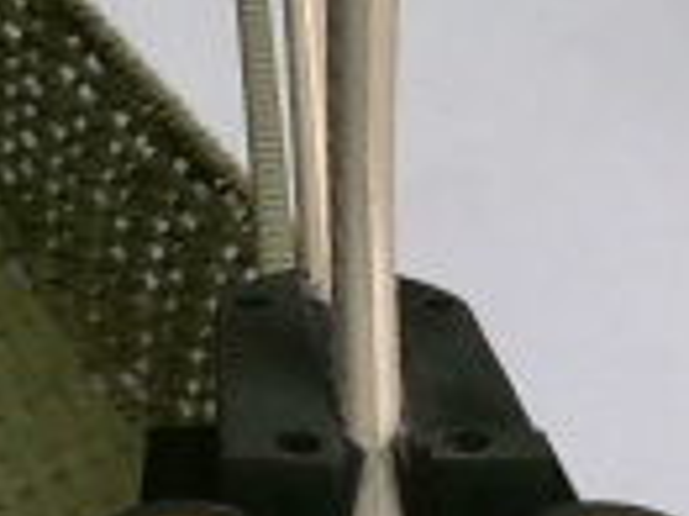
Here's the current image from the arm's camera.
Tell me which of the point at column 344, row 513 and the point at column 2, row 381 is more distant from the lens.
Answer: point at column 2, row 381
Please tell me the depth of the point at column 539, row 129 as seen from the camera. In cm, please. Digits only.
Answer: 50.7
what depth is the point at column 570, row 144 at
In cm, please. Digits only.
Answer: 50.5
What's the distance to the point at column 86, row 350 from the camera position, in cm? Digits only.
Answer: 36.2
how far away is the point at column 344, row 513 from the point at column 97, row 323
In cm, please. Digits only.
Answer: 27.8
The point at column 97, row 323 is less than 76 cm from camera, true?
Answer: Yes
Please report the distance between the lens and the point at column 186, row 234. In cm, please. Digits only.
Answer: 29.2
